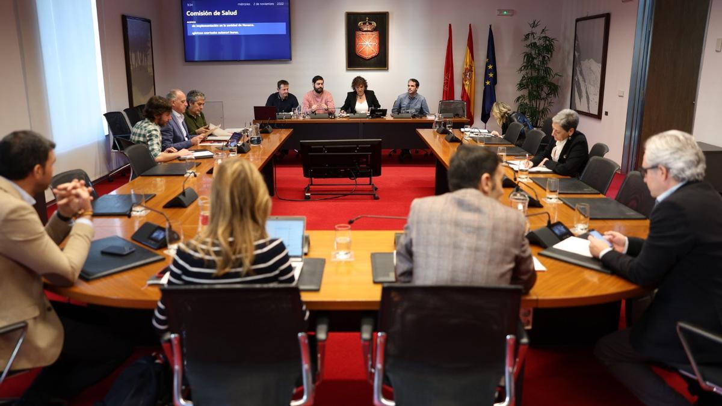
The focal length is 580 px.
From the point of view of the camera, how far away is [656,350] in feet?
7.29

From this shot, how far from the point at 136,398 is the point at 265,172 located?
4.25 m

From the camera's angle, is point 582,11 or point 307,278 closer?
point 307,278

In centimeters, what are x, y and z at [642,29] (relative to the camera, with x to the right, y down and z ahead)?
(358, -220, 735)

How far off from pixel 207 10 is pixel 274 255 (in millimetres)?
9049

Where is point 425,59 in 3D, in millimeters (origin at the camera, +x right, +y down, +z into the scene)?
(1140, -2558, 10305)

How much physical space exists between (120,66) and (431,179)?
461cm

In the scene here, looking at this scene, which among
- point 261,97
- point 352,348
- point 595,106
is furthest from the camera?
point 261,97

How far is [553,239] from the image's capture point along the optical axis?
2730mm

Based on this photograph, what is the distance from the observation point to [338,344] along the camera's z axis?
326 centimetres

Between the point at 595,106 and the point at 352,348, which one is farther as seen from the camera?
the point at 595,106

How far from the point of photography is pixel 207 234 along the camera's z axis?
1916mm

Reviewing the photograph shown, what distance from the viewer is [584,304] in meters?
2.18

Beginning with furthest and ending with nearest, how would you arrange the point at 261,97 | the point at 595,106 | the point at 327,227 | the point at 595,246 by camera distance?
the point at 261,97 → the point at 595,106 → the point at 327,227 → the point at 595,246

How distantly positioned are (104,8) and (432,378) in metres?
7.42

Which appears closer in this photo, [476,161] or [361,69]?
[476,161]

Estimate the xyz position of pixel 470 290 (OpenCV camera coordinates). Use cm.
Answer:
(33, 27, 175)

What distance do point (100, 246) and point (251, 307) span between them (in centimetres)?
124

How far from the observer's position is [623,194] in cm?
364

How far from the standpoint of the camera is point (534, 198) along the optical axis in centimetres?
346

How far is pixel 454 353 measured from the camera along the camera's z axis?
1.89m

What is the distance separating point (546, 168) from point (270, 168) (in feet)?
10.8

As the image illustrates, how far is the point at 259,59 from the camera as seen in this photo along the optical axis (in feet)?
33.4
